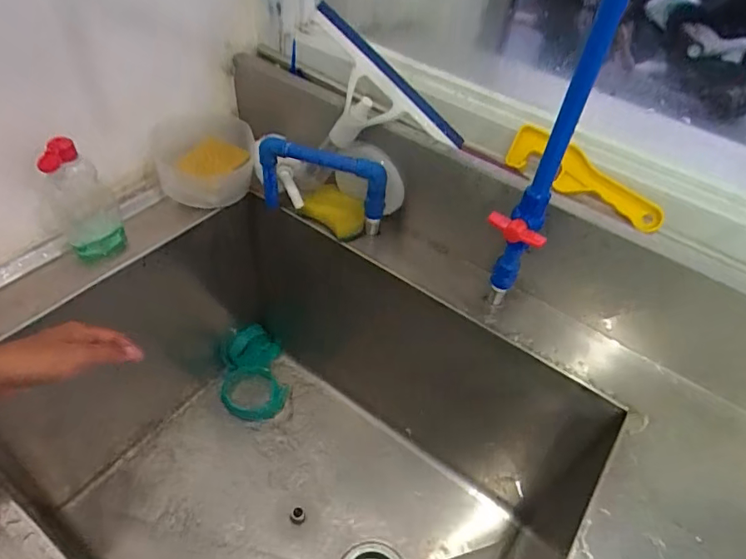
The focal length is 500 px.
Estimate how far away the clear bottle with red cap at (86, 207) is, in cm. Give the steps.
Edges: (54, 136), (108, 257)
Actual span ≈ 16.3 cm
Span in pixels = √((108 - 54)² + (257 - 136)²) = 133 px
Distance = focal length × actual span / span in pixels = 500 × 16.3 / 133 = 61.3 cm
